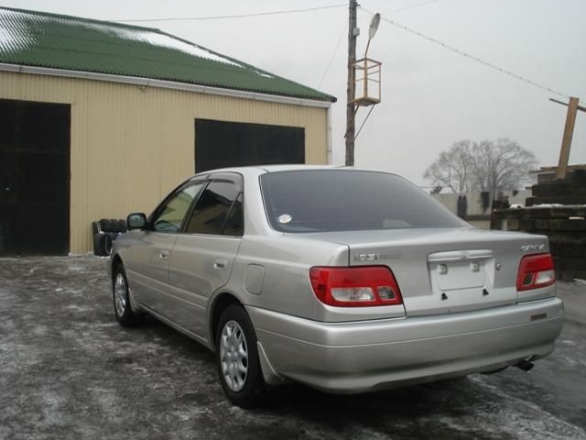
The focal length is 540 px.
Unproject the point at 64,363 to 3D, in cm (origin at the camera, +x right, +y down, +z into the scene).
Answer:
(-184, 116, 438)

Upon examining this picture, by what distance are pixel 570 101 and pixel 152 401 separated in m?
10.8

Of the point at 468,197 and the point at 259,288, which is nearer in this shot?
the point at 259,288

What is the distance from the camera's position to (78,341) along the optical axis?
16.6 ft

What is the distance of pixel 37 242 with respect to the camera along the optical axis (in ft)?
41.7

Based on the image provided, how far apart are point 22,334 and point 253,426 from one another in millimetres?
3246

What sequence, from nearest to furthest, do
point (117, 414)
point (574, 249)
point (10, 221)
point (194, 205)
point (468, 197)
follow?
point (117, 414) < point (194, 205) < point (574, 249) < point (10, 221) < point (468, 197)

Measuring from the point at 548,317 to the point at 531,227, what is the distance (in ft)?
22.5

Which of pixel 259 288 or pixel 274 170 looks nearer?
pixel 259 288

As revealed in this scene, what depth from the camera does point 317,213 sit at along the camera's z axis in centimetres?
346

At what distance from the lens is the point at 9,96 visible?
12461 mm

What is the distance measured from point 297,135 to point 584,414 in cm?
1327

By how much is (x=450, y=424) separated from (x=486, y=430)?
0.20 metres

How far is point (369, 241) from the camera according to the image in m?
2.88

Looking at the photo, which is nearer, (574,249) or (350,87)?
(574,249)

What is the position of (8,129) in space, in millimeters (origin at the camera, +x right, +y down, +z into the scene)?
(-6561, -2081, 12508)

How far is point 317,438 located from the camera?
2.98 meters

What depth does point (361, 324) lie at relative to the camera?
2723 millimetres

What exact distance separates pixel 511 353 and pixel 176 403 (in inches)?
82.4

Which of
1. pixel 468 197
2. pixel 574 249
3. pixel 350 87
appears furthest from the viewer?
pixel 468 197

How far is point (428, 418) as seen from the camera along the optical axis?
3285mm

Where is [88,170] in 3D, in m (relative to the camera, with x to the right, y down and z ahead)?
(-5.01, -1.22, 13.28)

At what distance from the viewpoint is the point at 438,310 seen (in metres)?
2.86
